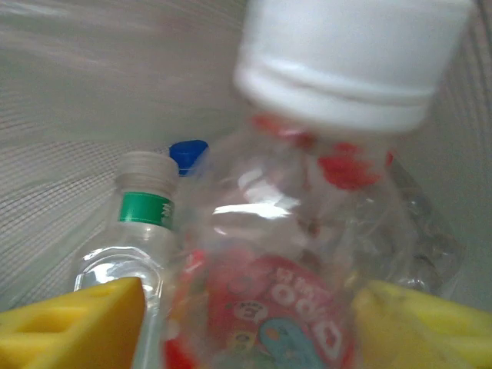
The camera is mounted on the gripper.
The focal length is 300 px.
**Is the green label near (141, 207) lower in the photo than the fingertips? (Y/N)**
N.

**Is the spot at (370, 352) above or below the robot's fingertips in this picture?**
Below.

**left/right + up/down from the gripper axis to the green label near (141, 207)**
67 mm left; 26 mm down.

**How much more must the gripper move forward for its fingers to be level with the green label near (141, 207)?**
93 mm.

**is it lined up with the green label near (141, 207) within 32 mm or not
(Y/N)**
N.

